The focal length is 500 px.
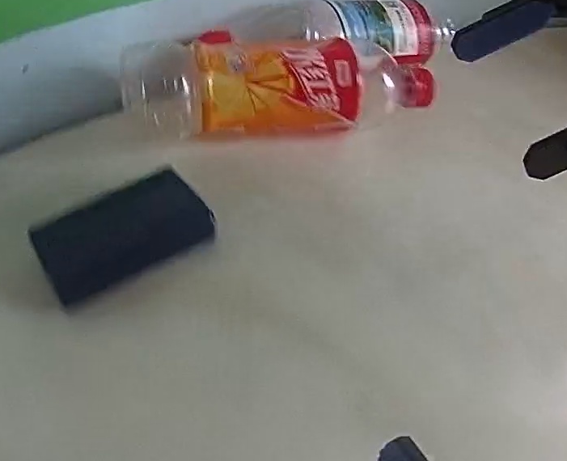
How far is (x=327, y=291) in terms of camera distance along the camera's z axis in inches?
10.74

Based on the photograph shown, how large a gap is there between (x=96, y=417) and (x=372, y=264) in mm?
177

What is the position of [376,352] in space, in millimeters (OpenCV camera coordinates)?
(51, 62, 255)

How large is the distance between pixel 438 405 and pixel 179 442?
0.137 meters

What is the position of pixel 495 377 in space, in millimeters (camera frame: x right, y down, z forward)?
(127, 77, 263)

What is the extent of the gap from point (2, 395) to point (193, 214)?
13.4 cm

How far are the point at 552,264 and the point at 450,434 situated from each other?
164mm

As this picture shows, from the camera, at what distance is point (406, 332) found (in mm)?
268

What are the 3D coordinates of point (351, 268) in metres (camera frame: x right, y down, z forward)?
(0.040, 0.021, 0.286)

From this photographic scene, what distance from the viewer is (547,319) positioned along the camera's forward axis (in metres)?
0.298

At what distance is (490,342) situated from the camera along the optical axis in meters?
0.277

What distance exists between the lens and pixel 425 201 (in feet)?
1.096

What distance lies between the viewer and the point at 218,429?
0.211 meters

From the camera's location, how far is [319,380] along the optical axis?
0.780 feet

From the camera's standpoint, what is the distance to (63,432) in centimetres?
19.2

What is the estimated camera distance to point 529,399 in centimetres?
25.9

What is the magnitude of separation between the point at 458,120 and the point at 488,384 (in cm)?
22.4
